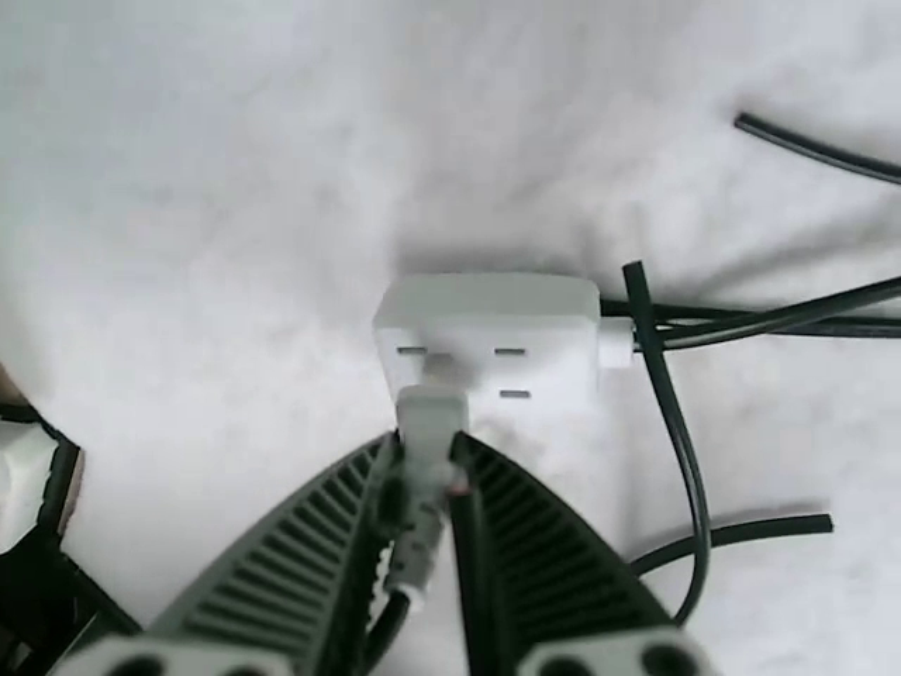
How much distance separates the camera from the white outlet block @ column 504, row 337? 13.9 cm
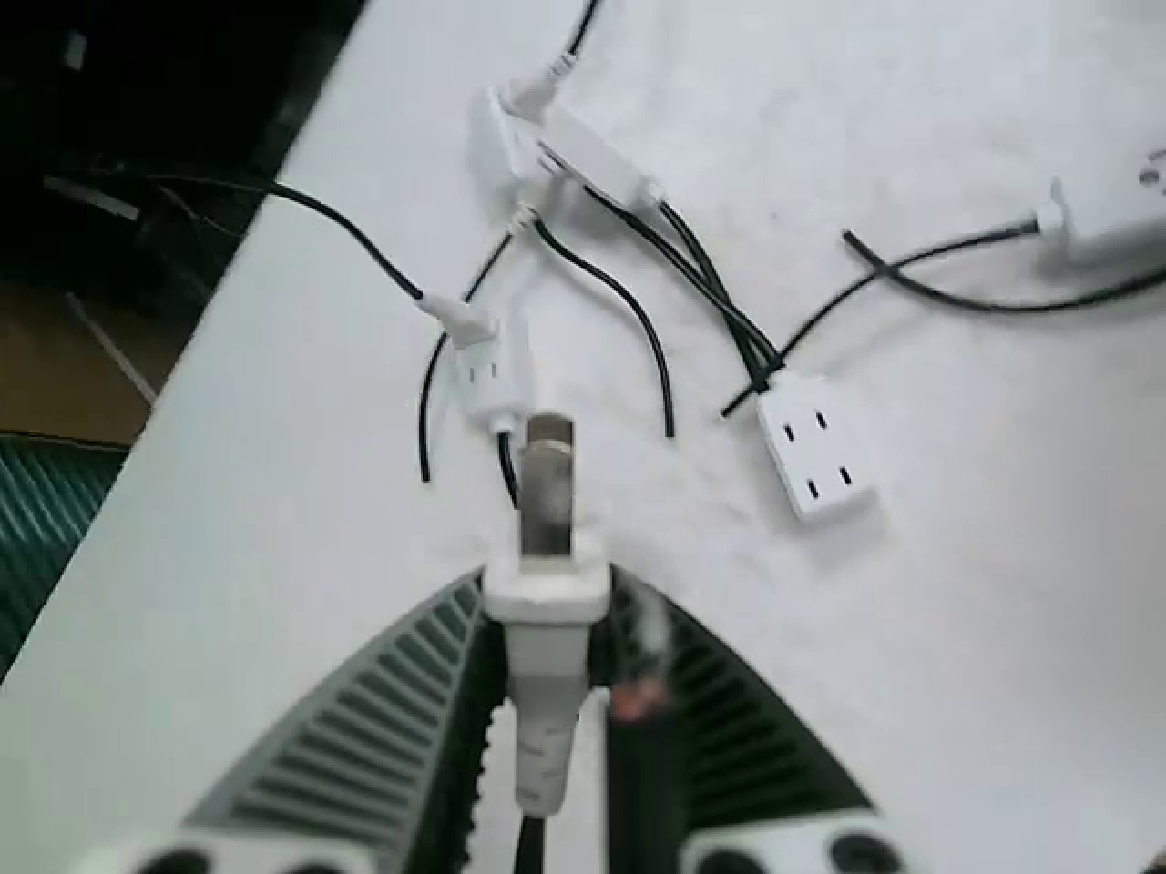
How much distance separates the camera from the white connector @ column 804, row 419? 31.1 cm
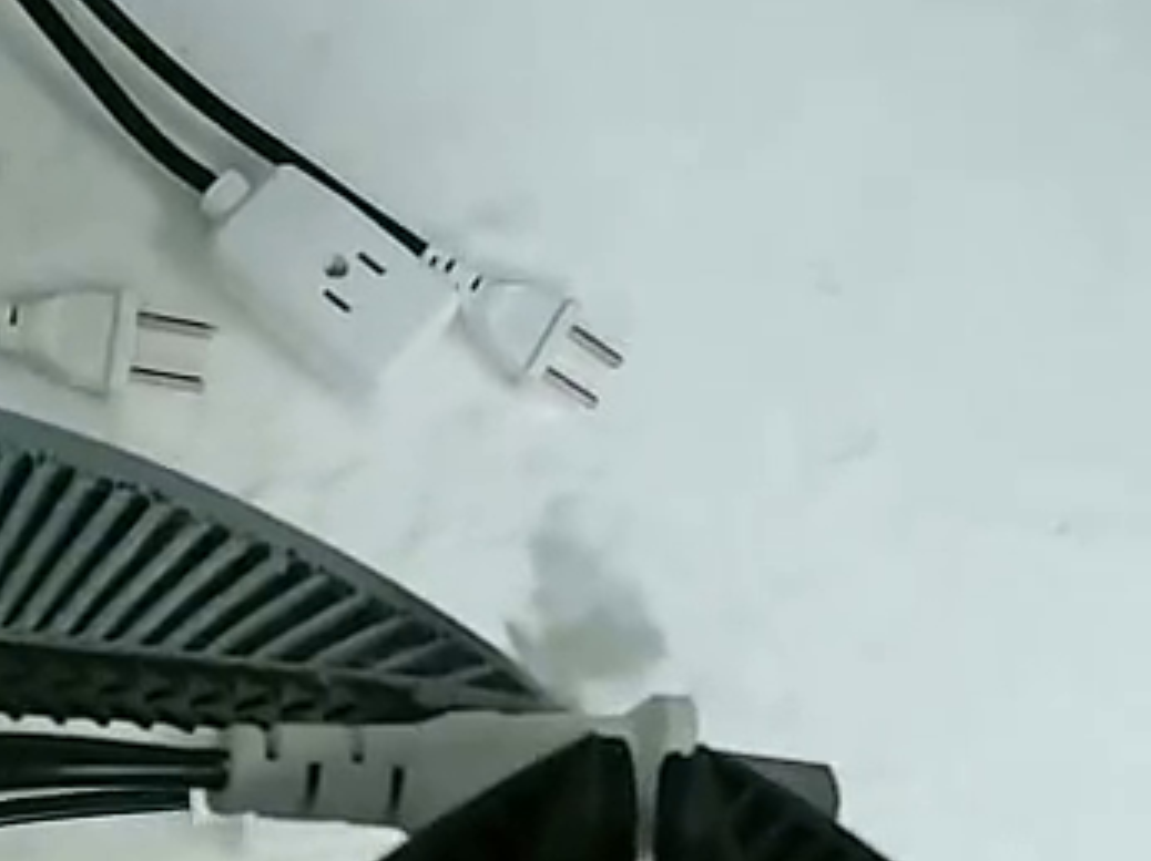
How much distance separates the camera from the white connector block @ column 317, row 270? 33.3 cm
